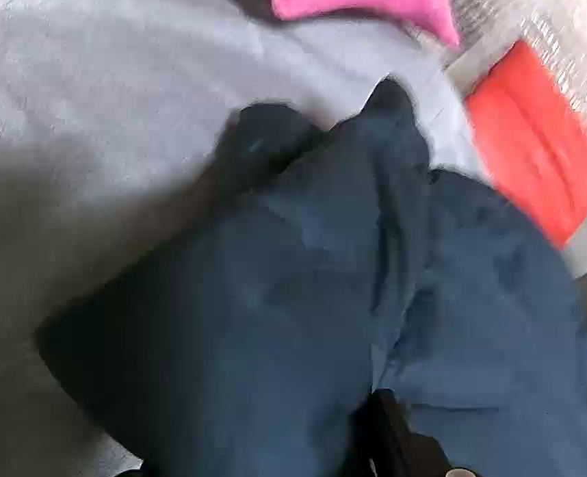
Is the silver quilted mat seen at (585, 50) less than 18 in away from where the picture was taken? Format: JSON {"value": false}
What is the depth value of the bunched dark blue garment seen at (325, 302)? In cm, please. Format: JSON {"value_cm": 11.5}
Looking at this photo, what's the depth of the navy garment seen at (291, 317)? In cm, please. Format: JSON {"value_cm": 10.4}
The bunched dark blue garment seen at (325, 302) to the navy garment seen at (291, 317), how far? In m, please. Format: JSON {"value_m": 0.014}
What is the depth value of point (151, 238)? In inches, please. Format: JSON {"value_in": 6.1}
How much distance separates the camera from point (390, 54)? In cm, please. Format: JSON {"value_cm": 49.3}
